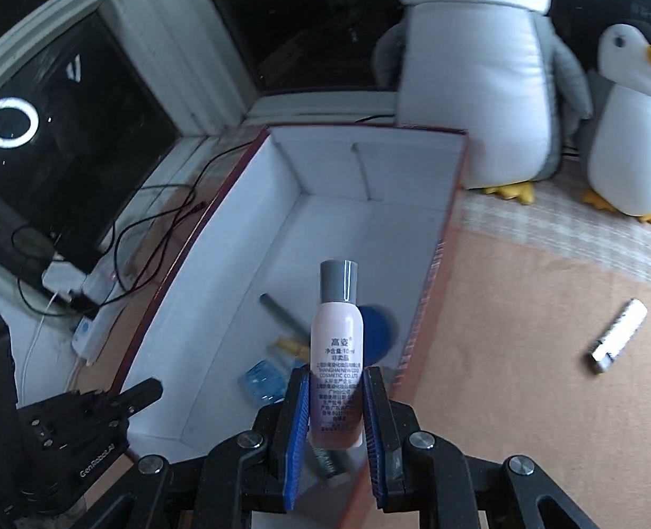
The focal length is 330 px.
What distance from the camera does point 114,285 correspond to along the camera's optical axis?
1.173ft

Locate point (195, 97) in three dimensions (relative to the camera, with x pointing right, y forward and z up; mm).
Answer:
(-213, 456, 279)

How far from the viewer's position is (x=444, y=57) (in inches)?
8.56

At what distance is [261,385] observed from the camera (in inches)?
9.84

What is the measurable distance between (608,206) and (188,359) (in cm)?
44.7

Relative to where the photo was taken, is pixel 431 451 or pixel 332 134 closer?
pixel 431 451

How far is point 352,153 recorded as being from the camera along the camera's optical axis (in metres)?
0.29

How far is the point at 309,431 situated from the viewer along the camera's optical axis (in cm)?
10.7

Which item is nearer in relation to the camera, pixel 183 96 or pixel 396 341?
pixel 396 341

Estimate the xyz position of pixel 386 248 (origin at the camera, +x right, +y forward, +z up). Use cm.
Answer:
(5.7, 29.9, 1.5)

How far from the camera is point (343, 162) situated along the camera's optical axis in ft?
0.99

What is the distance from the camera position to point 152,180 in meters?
0.47

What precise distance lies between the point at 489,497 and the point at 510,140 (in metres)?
0.28

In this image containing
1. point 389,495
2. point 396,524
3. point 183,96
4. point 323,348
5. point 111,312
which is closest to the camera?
point 389,495

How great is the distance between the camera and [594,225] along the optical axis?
0.25m

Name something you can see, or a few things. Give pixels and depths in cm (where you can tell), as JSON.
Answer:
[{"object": "patterned tube", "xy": [618, 335]}, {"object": "grey cap", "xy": [339, 281], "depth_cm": 12.2}]

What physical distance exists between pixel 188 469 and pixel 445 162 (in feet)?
0.87

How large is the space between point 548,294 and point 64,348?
0.57 meters
